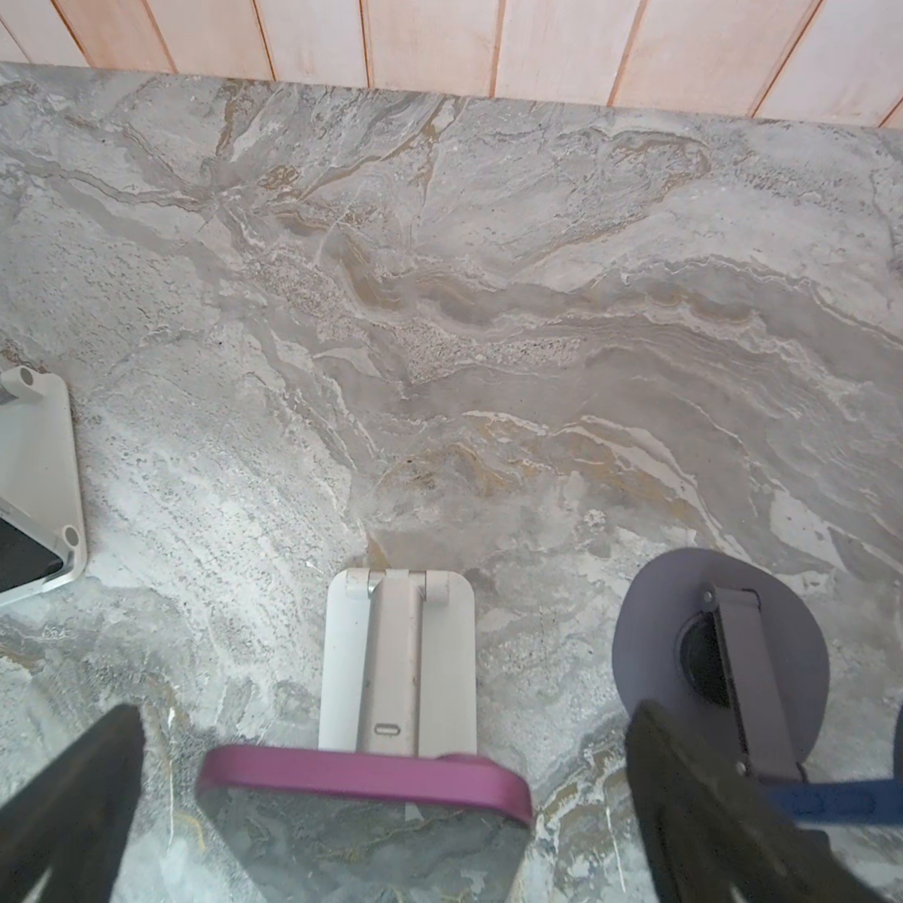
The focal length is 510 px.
Input: TCP to the purple phone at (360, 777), side/vertical/depth components?
Output: 0.3 centimetres left, 1.3 centimetres down and 0.0 centimetres back
